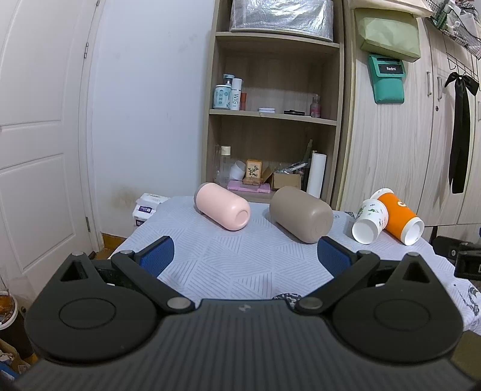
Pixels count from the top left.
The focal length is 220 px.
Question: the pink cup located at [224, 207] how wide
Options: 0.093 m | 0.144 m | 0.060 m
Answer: 0.060 m

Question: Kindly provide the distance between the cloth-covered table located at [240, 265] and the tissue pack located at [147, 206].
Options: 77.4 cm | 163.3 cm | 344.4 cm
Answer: 77.4 cm

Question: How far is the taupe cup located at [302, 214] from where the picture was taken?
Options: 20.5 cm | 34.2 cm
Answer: 34.2 cm

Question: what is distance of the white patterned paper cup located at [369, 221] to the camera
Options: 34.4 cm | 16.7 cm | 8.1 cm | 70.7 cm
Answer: 34.4 cm

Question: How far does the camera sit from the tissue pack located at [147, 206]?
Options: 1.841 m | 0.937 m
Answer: 0.937 m

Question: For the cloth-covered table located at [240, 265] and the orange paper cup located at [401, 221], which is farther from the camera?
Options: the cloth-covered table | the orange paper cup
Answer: the orange paper cup

